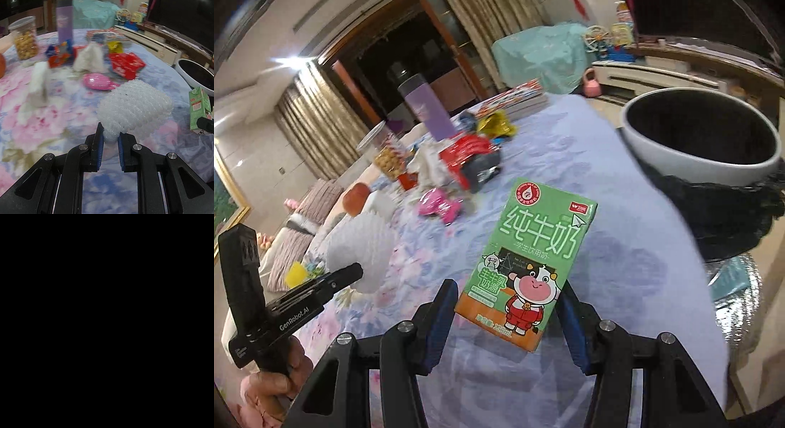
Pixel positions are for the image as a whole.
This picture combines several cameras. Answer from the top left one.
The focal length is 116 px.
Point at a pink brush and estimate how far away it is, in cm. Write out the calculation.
Pixel: (97, 81)
Opposite edges: (82, 80), (114, 82)
Size in the image = sqrt((114 - 82)^2 + (82 - 80)^2) = 32 px
Actual size: about 6.8 cm
Distance = focal length * actual size / size in the image = 116 * 6.8 / 32 = 24.6 cm
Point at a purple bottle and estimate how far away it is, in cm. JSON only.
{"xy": [64, 22], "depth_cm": 31.8}
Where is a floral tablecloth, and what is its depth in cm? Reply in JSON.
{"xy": [12, 123], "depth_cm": 15.0}
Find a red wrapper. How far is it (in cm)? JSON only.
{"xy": [126, 64], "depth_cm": 23.2}
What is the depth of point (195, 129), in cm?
15.0
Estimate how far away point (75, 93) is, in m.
0.216
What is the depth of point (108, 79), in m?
0.235
